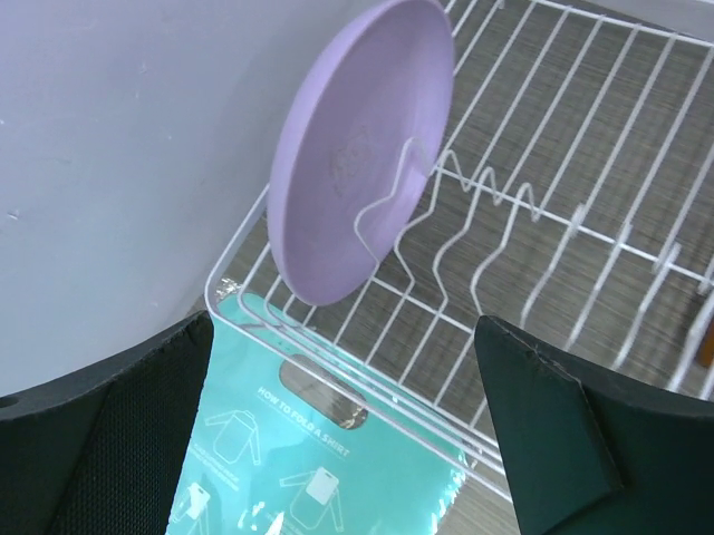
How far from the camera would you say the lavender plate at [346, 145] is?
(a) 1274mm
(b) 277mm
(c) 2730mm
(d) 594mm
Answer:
b
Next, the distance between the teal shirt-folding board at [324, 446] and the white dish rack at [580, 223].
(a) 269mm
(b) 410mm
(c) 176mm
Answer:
a
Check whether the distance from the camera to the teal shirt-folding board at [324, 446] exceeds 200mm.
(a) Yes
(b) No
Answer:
a
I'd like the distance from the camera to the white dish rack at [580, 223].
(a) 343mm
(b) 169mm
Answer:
a
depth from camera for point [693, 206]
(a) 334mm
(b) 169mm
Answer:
a
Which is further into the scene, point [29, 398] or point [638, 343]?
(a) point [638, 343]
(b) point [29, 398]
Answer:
a
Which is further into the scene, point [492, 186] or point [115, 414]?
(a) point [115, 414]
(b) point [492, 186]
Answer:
b
